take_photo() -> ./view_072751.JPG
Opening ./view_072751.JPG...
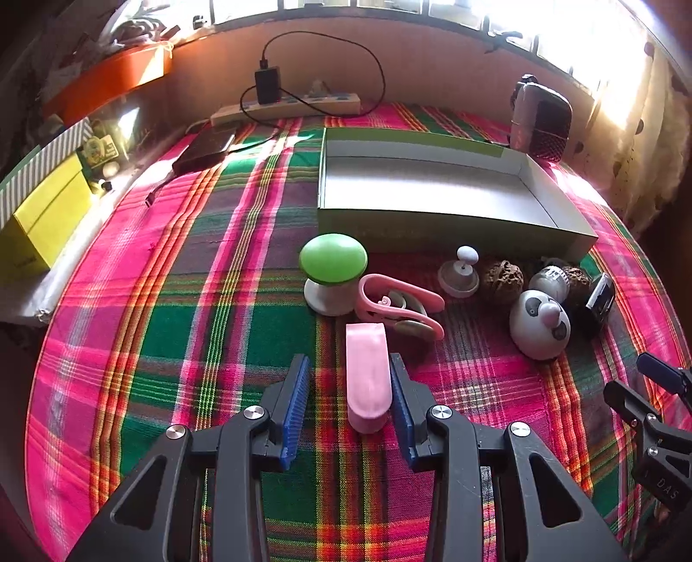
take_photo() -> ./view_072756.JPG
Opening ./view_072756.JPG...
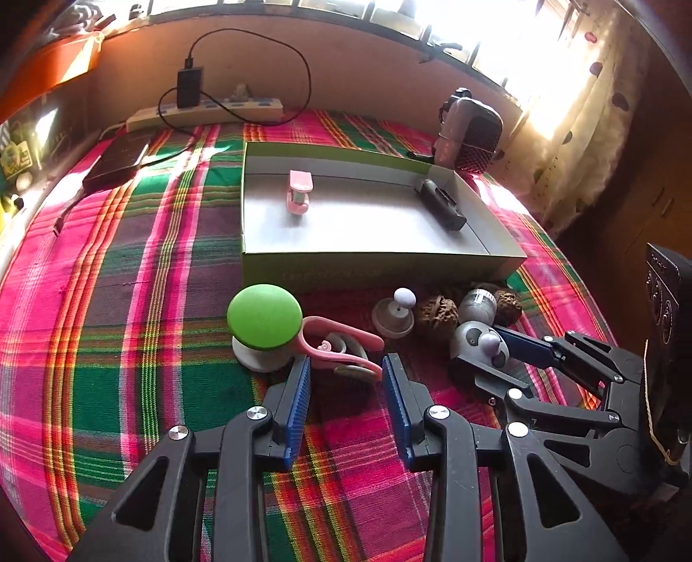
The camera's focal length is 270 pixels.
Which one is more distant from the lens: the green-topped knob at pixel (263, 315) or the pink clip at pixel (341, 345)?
The pink clip
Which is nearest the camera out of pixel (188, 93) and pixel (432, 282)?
Pixel (432, 282)
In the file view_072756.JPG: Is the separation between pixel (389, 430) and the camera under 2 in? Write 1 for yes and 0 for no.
0
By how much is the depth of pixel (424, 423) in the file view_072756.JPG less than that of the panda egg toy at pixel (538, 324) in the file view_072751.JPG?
1.9 in
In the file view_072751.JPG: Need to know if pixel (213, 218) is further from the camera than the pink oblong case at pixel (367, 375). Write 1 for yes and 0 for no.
1
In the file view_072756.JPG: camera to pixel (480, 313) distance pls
6.4 in
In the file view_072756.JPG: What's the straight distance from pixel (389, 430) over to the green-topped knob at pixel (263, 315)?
3.3 in
